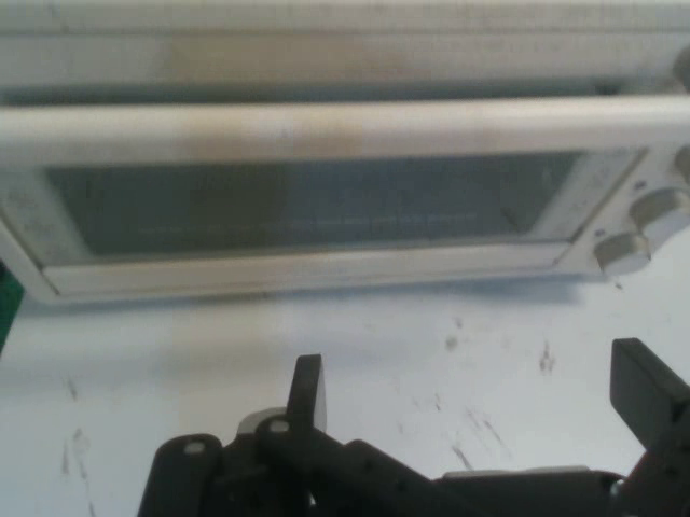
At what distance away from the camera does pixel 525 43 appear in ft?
1.029

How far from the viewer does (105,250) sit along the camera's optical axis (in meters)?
0.448

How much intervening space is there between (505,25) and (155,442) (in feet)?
1.200

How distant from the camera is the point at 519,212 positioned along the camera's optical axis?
471 millimetres

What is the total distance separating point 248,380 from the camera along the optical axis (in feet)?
1.658

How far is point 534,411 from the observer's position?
51.5 cm

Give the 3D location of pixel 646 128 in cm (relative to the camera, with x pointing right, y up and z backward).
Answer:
(15.2, 6.5, -33.3)

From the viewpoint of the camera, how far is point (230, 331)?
523mm

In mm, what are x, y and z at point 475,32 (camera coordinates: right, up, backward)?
(60, 105, -305)

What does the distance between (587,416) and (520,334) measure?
0.264ft

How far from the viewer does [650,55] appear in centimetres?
32.9

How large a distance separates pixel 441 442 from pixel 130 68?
1.136 feet

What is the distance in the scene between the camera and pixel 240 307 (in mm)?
534

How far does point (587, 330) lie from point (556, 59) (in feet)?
0.972

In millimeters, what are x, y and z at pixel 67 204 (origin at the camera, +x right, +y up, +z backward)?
(-168, 33, -398)

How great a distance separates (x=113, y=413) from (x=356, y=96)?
307 mm

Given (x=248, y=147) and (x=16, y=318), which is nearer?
(x=248, y=147)

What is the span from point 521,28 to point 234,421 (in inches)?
13.29

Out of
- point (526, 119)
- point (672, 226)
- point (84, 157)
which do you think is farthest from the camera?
point (672, 226)

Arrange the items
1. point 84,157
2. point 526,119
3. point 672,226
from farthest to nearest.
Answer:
point 672,226 > point 526,119 > point 84,157

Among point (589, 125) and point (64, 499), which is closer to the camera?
point (589, 125)

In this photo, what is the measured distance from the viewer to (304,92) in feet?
1.055

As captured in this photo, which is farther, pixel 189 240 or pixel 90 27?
pixel 189 240
